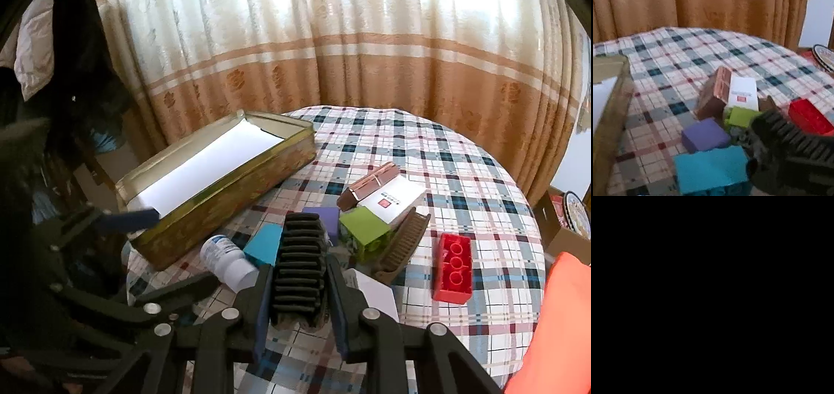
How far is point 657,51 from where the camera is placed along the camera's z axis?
428mm

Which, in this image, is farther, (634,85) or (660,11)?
(660,11)

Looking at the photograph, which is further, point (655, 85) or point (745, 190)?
point (655, 85)

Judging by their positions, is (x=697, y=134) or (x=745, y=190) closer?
(x=745, y=190)

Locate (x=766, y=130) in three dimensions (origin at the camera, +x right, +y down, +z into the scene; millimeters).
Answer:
(34, 20, 142)

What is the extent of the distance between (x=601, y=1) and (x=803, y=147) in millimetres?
629

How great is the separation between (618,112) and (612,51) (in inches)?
9.72

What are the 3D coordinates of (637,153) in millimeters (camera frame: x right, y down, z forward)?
(-79, 58, 223)

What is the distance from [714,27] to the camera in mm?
842

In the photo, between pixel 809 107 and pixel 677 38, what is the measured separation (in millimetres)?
308

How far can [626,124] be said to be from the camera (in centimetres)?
25.9

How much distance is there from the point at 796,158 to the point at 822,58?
110.3 cm

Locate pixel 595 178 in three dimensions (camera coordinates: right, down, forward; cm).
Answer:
(-9.2, 6.1, 15.1)

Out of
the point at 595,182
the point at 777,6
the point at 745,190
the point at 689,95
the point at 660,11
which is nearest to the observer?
the point at 595,182

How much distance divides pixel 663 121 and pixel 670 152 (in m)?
0.050

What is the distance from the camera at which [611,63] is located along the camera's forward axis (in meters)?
0.293

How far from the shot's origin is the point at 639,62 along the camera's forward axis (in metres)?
0.393

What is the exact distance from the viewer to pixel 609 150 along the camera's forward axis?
0.190 metres

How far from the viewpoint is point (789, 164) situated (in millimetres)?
124

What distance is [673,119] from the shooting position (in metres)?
0.271

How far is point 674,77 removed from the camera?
1.154 ft

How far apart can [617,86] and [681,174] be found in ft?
0.402

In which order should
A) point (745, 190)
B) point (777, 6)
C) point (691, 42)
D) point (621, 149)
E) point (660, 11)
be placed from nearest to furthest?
point (745, 190) → point (621, 149) → point (691, 42) → point (660, 11) → point (777, 6)
